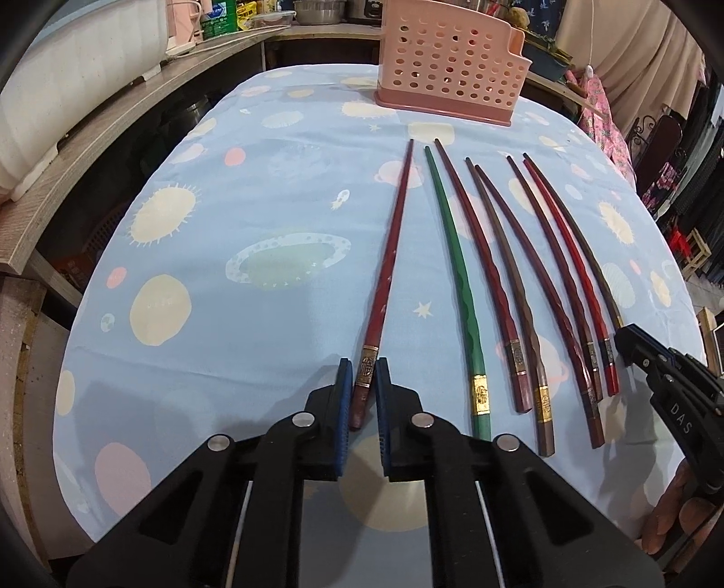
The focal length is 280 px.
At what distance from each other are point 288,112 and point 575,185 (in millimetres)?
335

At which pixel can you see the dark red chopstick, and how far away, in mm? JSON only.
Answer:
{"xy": [390, 267], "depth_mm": 157}

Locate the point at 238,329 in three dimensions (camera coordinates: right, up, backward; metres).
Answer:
(-0.064, -0.019, -0.135)

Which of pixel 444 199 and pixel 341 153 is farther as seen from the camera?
pixel 341 153

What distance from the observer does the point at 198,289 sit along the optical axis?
145 mm

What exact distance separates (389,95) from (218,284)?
0.920 feet

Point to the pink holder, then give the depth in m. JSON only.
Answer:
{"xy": [453, 73], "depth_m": 0.230}

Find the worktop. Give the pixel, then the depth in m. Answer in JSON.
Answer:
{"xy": [227, 317], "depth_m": 0.138}

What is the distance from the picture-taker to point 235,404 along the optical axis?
11.6cm

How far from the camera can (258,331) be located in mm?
136

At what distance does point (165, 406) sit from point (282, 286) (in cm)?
9.4

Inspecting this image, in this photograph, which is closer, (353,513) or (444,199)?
(353,513)

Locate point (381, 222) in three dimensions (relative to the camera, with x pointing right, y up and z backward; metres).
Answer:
(0.012, 0.046, -0.176)

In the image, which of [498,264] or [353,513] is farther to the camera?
[498,264]

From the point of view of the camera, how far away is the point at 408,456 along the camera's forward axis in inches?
2.65

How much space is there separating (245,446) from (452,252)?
15.1cm

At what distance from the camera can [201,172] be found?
0.199 m

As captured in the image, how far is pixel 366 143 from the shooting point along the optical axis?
0.223m

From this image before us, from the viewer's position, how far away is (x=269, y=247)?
161 millimetres

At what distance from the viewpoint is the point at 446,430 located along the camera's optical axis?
7.1cm
